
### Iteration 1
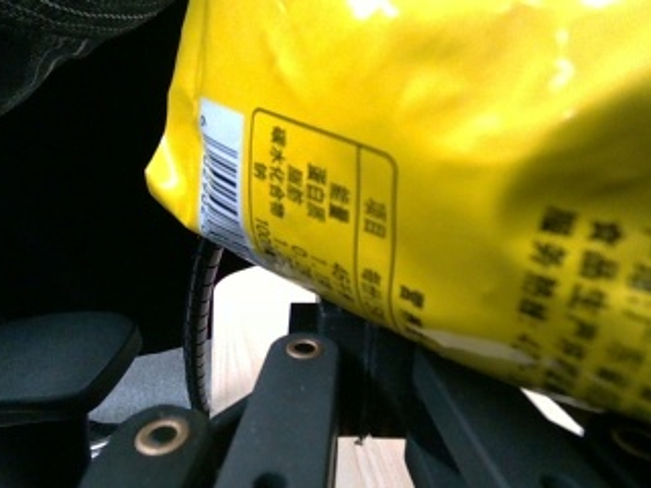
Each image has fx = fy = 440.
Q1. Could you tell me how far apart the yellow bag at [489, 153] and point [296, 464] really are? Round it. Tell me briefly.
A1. ~4 cm

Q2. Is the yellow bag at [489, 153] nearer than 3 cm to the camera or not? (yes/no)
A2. No.

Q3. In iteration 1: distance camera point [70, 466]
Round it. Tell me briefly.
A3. Depth: 32 cm.


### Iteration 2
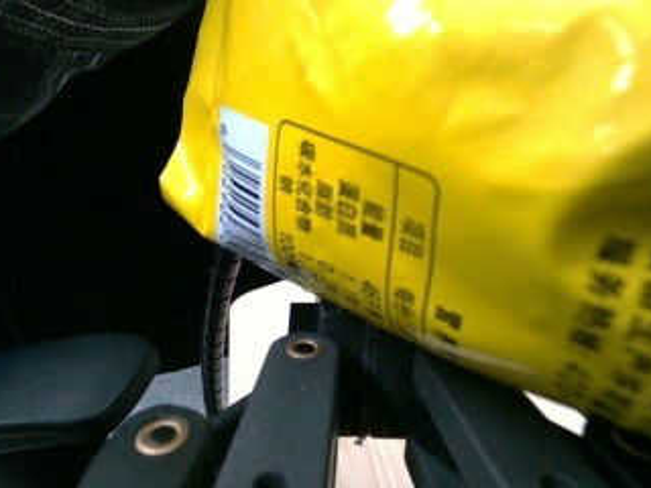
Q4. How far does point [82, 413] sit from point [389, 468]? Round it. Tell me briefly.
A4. It comes to 18 cm.

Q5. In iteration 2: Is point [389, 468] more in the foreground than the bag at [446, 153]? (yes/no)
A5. No.

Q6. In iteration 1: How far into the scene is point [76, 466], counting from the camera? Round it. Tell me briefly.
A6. Point [76, 466] sits about 33 cm away.


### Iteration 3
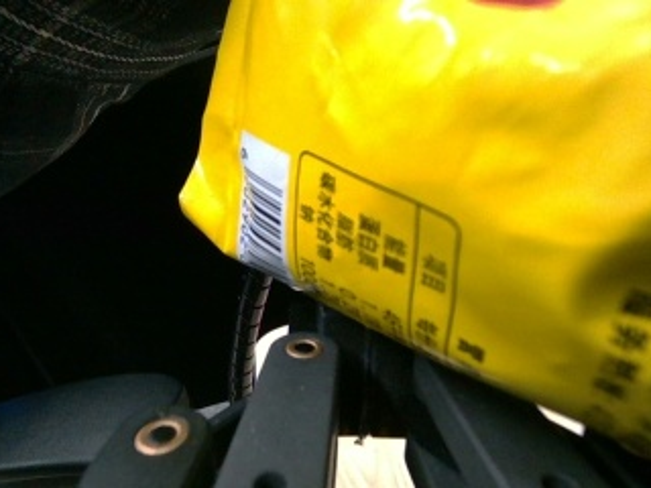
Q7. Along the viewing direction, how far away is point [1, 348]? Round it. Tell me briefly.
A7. Estimated at 75 cm.

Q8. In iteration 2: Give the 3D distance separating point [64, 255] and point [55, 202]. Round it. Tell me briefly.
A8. Around 9 cm.

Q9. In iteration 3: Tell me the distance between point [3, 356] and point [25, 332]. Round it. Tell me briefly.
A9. I get 6 cm.

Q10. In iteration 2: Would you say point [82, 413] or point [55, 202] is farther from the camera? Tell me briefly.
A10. The more distant is point [55, 202].

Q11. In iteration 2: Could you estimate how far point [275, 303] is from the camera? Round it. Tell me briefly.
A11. It's about 41 cm away.

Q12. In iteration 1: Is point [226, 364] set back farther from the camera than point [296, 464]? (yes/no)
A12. Yes.

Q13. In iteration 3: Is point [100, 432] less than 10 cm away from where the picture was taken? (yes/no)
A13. No.

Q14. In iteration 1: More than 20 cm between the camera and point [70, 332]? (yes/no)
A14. Yes.

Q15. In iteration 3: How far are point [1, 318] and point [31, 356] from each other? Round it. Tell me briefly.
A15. Somewhere around 9 cm.

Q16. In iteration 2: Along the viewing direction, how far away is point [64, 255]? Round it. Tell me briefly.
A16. 72 cm.

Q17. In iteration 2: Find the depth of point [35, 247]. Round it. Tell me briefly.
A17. Roughly 72 cm.

